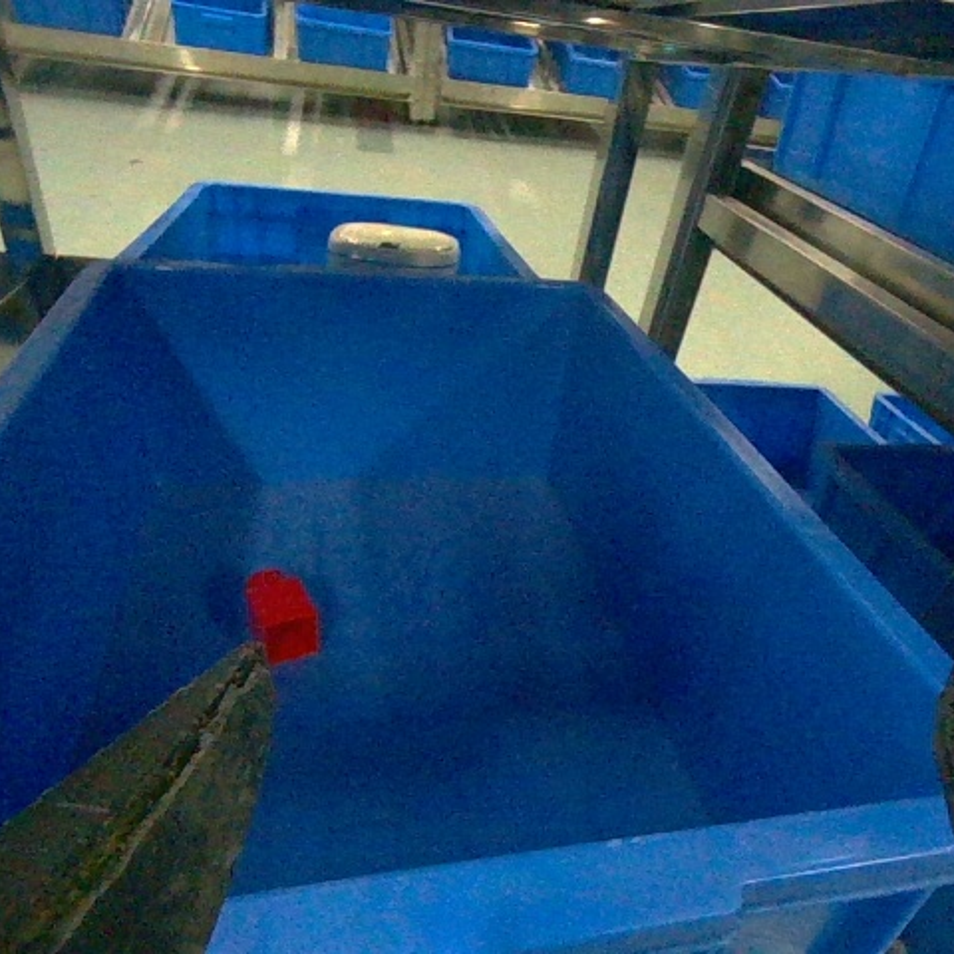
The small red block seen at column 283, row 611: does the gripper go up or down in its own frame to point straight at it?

Down.

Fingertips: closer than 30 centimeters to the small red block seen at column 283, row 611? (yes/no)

No.

